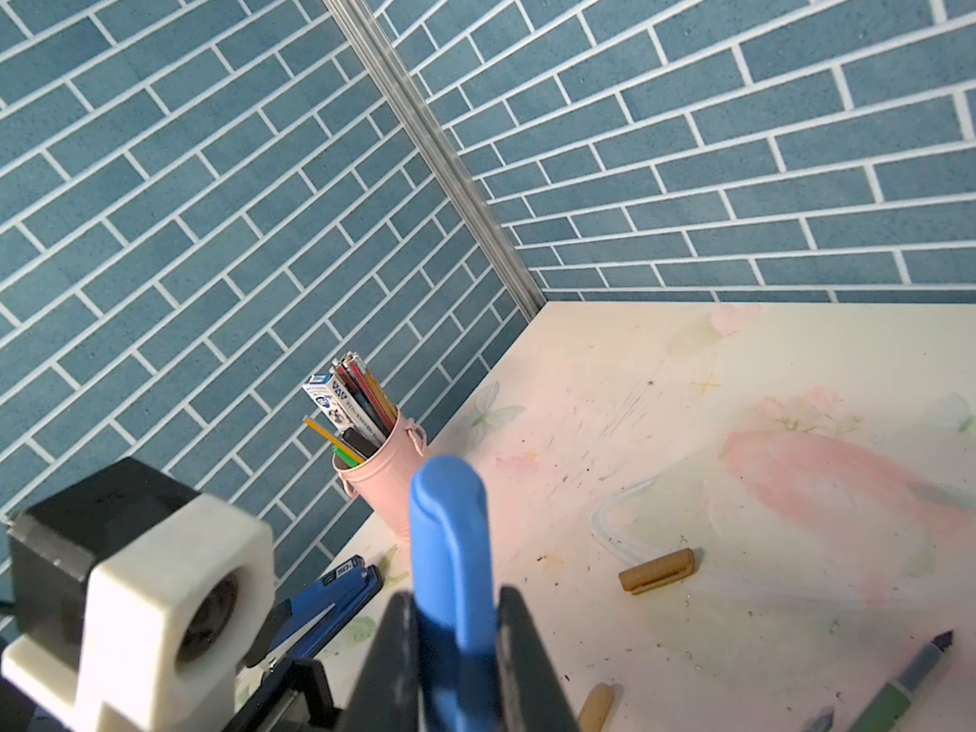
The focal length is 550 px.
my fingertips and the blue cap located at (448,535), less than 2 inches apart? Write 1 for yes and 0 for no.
1

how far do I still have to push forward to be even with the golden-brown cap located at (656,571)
0.224 meters

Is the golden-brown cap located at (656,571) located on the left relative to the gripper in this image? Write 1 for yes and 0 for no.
0

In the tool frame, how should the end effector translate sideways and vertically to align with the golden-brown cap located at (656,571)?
0.158 meters right, 0.268 meters down

